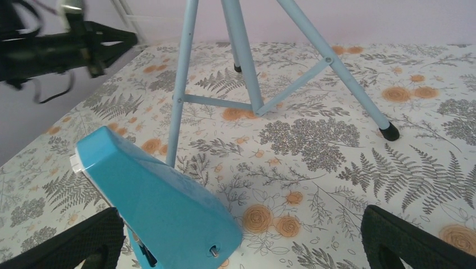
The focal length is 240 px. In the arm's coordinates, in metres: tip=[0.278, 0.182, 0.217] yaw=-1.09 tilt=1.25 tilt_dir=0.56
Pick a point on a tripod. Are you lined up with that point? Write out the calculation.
Tripod: at (331, 61)
Where the gripper would land, going straight down: below the picture
Offset right in the picture: about 0.087 m
Offset up in the picture: about 0.219 m
Picture right, in the arm's axes = (cos(yaw), sin(yaw)) = (cos(-1.09), sin(-1.09)) = (0.462, -0.887)
Picture up, in the arm's axes = (-sin(yaw), cos(yaw)) = (0.887, 0.462)
Move = offset right * picture right + offset up * picture up = 0.087 * (0.462, -0.887) + 0.219 * (0.887, 0.462) = (0.234, 0.024) m
New position = tip + move = (0.278, 0.182) + (0.234, 0.024) = (0.512, 0.206) m
Distance to move = sqrt(0.234^2 + 0.024^2) = 0.235 m
Lined up (within 0.02 m)? 0.235 >= 0.02, so no
